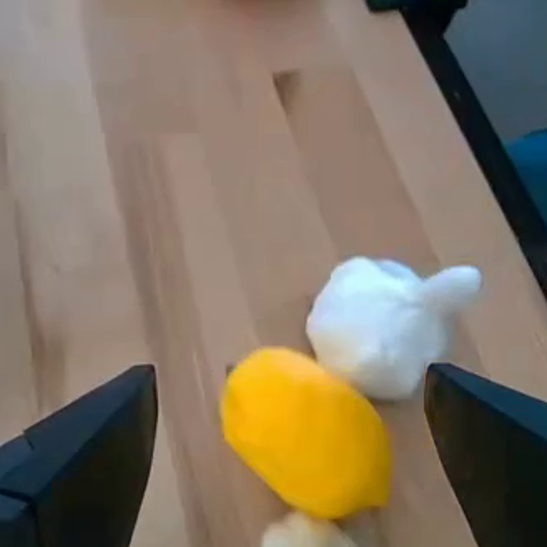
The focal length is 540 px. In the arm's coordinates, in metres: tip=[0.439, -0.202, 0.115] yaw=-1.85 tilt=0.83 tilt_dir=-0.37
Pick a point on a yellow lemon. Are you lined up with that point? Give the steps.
Yellow lemon: at (301, 423)
Going straight down, the gripper lands at: (249, 473)
Offset right in the picture ≈ 0.016 m
Offset up in the picture ≈ 0.013 m
Picture right, in the arm's axes = (cos(yaw), sin(yaw)) = (cos(-1.85), sin(-1.85)) = (-0.276, -0.961)
Picture up, in the arm's axes = (-sin(yaw), cos(yaw)) = (0.961, -0.276)
Move = offset right · picture right + offset up · picture up = 0.016 · (-0.276, -0.961) + 0.013 · (0.961, -0.276) = (0.008, -0.019) m
New position = tip + move = (0.439, -0.202) + (0.008, -0.019) = (0.447, -0.221) m
Distance to move = √(0.008² + (-0.019)²) = 0.021 m
Lined up (within 0.02 m)? 0.021 ≥ 0.02, so no
